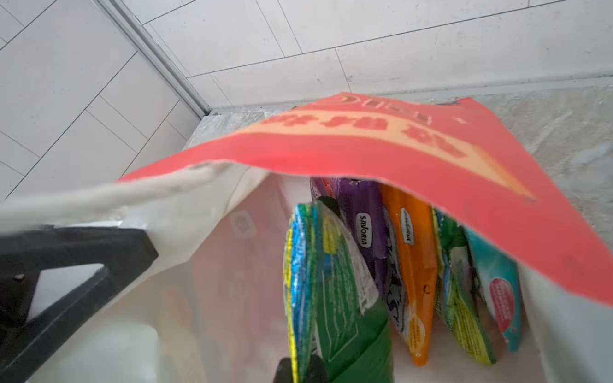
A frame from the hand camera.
Q: Given the surface at column 109, row 2 and the surface at column 453, row 262, return the one closer to the camera. Answer in a sentence.
A: Between the surface at column 453, row 262 and the surface at column 109, row 2, the nearer to the camera turns out to be the surface at column 453, row 262.
Q: Is the surface at column 198, row 67 farther from the camera than the surface at column 200, row 6, or is it the other way around? Answer in a sentence.
A: Of the surface at column 198, row 67 and the surface at column 200, row 6, the more remote from the camera is the surface at column 198, row 67.
Q: Give the depth of the surface at column 127, row 112 relative to the camera. Round it. Answer in a sentence.
A: The surface at column 127, row 112 has a depth from the camera of 0.65 m.
Q: The surface at column 198, row 67 from the surface at column 518, row 32, distance? Round it. Answer in a sentence.
A: A string stretched from the surface at column 198, row 67 to the surface at column 518, row 32 would measure 0.56 m.
Q: distance from camera to the surface at column 395, row 36? Round it. Answer in a sentence.
A: Seen from the camera, the surface at column 395, row 36 lies at a depth of 0.41 m.
Q: what depth is the surface at column 518, row 32 at
Round it. Answer in a sentence.
A: The surface at column 518, row 32 lies at roughly 0.35 m from the camera.
Q: The surface at column 109, row 2 from the surface at column 395, row 36, distance? Round it. Answer in a sentence.
A: A straight line from the surface at column 109, row 2 to the surface at column 395, row 36 would be 0.54 m long.
